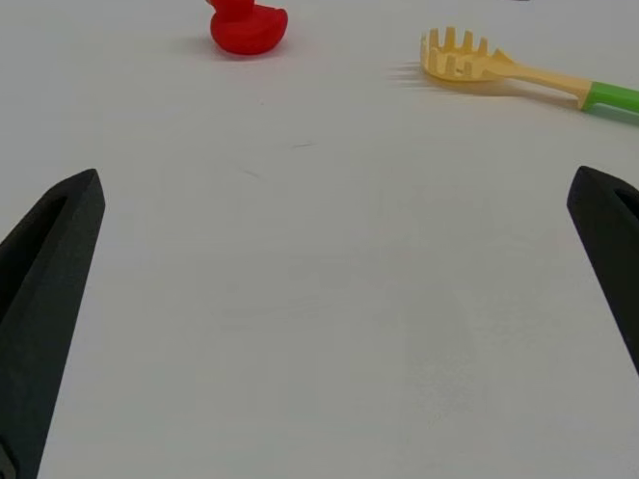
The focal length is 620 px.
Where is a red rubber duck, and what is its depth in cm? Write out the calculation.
Pixel: (247, 25)
Edges: (219, 46), (254, 3)
Apparent size = √((254 − 219)² + (46 − 3)²) = 55 px
Real size ≈ 3.4 cm
Distance = focal length × real size / apparent size = 620 × 3.4 / 55 = 38.3 cm
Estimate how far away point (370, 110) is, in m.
0.35
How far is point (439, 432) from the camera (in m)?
0.20
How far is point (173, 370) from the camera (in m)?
0.22
